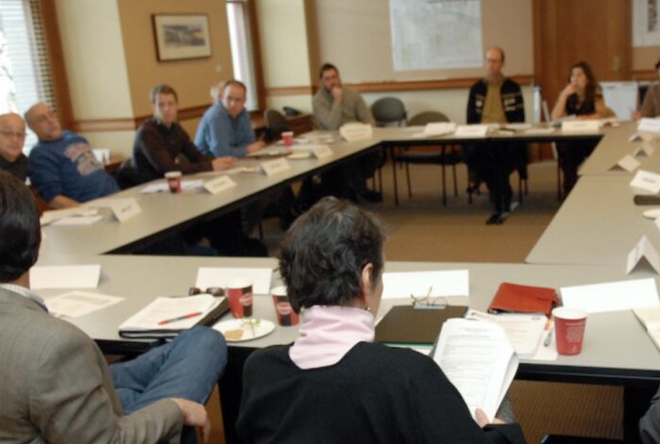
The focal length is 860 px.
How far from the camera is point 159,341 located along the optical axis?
7.92 feet

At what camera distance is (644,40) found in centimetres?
854

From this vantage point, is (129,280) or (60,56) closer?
(129,280)

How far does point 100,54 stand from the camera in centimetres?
709

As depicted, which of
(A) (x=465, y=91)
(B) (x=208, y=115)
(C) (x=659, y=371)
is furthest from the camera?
(A) (x=465, y=91)

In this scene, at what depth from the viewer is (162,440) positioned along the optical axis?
6.12ft

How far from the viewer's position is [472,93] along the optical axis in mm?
7702

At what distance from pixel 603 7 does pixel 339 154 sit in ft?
13.4

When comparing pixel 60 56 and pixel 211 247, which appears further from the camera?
pixel 60 56

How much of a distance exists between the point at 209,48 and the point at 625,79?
414cm

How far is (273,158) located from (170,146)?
2.19 feet

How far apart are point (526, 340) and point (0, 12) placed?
5.64 m

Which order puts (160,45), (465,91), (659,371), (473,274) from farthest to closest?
1. (465,91)
2. (160,45)
3. (473,274)
4. (659,371)

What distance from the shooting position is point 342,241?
62.2 inches

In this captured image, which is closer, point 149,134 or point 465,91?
point 149,134

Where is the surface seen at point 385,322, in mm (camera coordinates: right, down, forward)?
(144, 263, 2254)

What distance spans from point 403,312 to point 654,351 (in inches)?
26.0

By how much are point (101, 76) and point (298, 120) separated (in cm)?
272

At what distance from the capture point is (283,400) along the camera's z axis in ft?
4.75

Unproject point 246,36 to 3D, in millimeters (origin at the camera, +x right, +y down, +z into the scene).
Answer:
(-889, -2007, 9644)

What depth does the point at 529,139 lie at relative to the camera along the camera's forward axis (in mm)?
6386

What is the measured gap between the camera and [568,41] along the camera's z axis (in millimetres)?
8856

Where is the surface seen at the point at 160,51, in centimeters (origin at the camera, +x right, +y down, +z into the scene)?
(-140, -141, 745)
